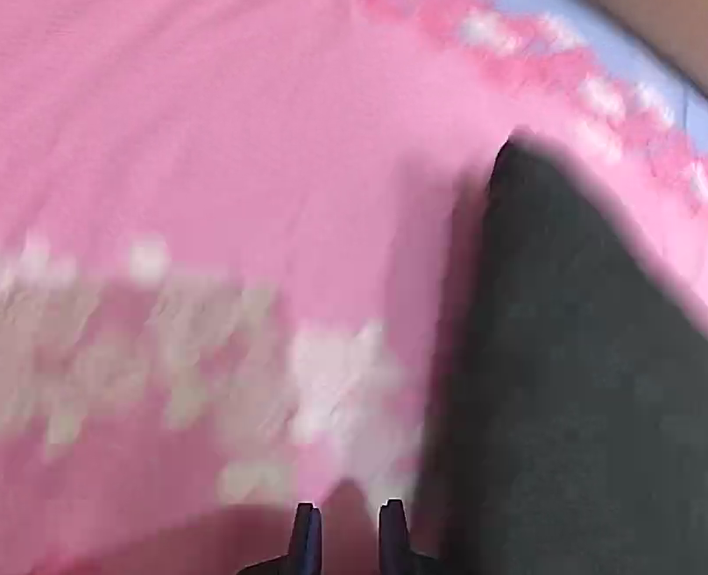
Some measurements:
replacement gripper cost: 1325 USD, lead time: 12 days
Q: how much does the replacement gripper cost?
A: 1325 USD
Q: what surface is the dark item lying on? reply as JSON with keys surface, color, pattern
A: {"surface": "cloth sheet", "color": "pink", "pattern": "floral"}
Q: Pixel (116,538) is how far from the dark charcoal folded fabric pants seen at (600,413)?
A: I'd say 151 millimetres.
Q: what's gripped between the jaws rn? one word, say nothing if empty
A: nothing
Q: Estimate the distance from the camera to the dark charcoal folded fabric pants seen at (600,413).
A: Roughly 164 millimetres from the viewpoint.
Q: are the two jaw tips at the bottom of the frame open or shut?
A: open, gap between them
